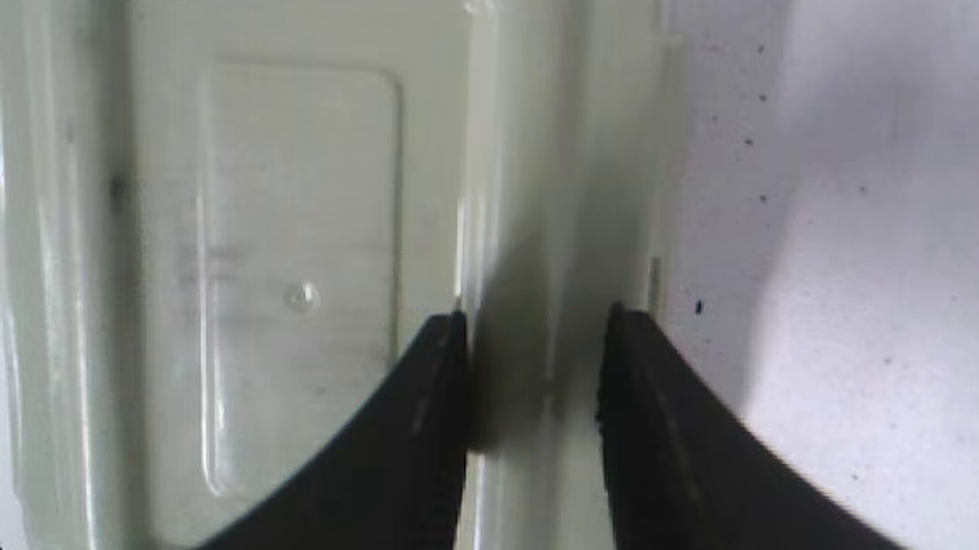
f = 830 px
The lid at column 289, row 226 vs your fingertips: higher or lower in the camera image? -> Higher
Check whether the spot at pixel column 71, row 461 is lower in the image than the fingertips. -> Yes
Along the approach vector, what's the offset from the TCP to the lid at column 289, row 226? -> 1.5 centimeters
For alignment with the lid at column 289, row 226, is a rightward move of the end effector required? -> No
